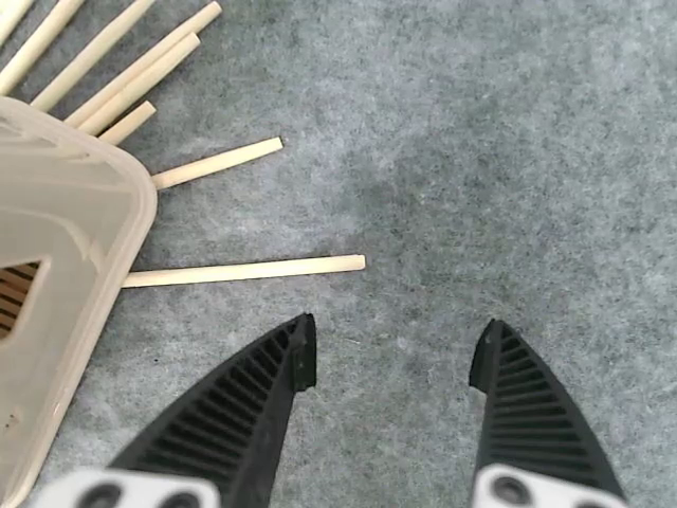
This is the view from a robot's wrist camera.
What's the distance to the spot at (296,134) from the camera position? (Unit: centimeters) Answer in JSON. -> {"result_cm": 17.3}
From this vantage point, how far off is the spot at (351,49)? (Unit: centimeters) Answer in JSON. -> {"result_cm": 17.2}
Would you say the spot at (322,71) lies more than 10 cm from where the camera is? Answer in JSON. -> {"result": true}
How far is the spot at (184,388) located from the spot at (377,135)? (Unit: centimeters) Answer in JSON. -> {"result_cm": 11.5}
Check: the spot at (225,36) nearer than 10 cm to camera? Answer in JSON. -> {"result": false}
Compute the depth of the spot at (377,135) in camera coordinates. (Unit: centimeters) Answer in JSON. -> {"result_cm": 17.2}
